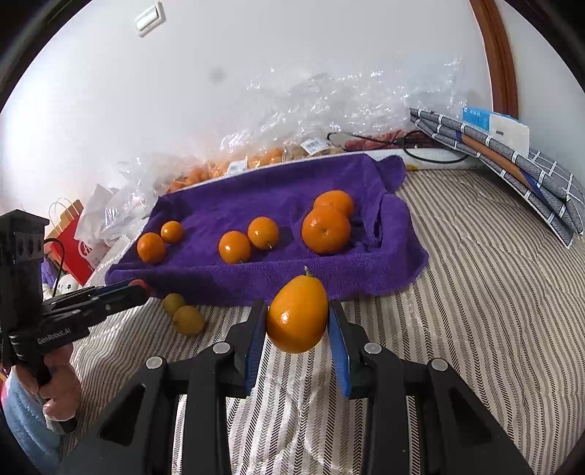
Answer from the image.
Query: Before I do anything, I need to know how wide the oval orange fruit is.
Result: 3.0cm
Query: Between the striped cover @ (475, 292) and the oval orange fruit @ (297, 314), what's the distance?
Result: 14.1cm
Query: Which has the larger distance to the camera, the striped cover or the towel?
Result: the towel
